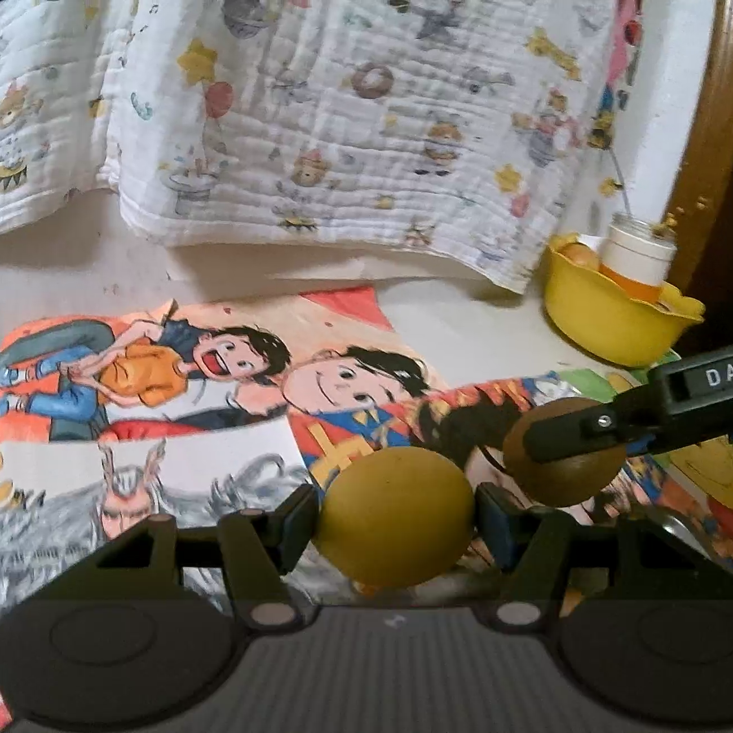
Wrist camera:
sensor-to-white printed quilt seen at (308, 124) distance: 265 mm.
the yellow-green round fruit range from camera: 134 mm.
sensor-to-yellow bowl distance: 389 mm.
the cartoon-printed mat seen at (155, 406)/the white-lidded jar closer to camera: The cartoon-printed mat.
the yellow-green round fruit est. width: 52 mm.
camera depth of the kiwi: 185 mm.
